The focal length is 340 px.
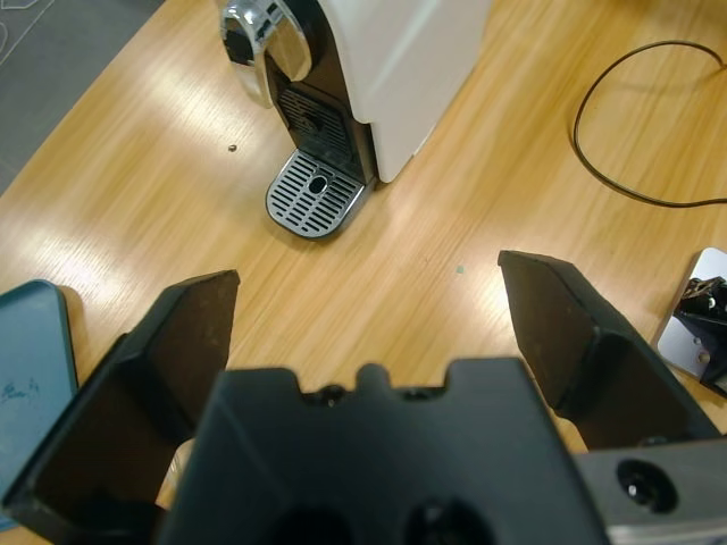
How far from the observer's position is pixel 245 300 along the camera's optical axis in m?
0.34

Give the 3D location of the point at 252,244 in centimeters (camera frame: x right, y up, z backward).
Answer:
(-12.2, 5.2, -34.9)

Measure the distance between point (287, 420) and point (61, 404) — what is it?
0.41 m

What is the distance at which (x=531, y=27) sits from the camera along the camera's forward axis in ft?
1.20

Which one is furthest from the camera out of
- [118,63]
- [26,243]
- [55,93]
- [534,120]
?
[55,93]

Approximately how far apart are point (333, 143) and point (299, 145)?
0.06 metres

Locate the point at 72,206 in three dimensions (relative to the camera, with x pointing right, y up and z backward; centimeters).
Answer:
(-34.7, 10.3, -38.7)

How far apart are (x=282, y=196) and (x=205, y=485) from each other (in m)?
0.31

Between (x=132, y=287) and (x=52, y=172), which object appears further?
(x=52, y=172)

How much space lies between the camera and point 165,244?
0.36 m

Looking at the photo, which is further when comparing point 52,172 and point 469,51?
point 52,172

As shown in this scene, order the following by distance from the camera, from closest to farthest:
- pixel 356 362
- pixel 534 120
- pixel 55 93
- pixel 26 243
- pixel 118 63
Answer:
pixel 356 362, pixel 534 120, pixel 26 243, pixel 118 63, pixel 55 93

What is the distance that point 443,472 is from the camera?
0.04 meters

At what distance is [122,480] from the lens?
0.07 metres

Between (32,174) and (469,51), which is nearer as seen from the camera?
(469,51)

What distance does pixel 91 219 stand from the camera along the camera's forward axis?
0.38 meters

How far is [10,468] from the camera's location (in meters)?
0.32

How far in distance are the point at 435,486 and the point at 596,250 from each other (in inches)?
13.21

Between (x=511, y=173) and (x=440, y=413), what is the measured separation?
33.8 cm

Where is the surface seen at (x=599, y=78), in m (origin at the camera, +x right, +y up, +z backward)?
(0.217, 0.205, -0.317)

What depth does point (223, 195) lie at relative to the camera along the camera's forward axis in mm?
365

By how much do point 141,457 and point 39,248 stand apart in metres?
0.46

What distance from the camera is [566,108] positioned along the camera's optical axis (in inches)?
13.39
